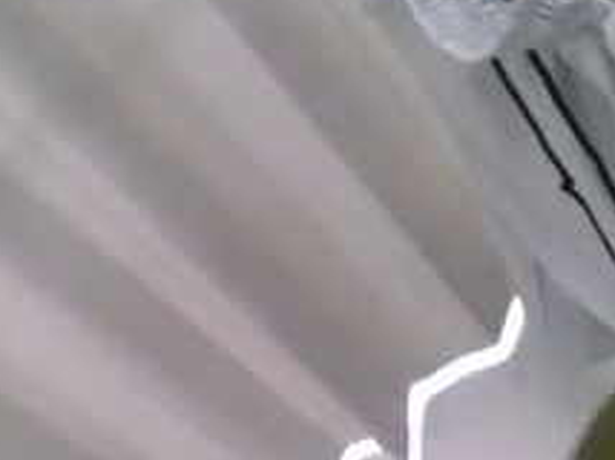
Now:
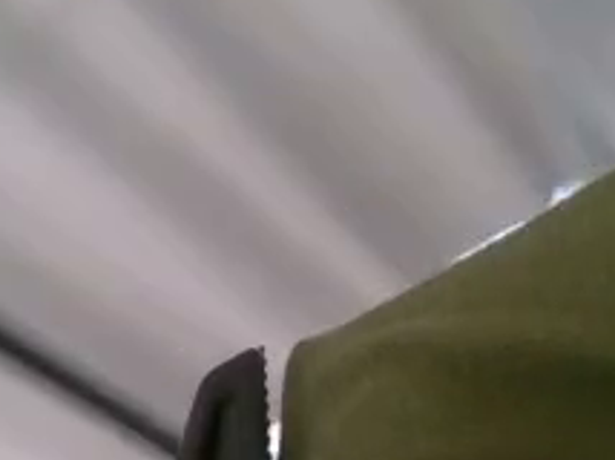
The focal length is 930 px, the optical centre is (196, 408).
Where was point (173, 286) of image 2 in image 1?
[142, 422]
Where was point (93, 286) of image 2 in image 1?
[64, 422]
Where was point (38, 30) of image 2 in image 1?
[18, 186]
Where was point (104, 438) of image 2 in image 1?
out of view
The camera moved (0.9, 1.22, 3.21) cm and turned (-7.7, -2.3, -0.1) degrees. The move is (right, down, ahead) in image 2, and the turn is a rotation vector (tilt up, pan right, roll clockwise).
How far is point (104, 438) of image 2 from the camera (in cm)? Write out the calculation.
Match in image 1: out of view, so can't triangulate
Depth ≈ 146.1 cm
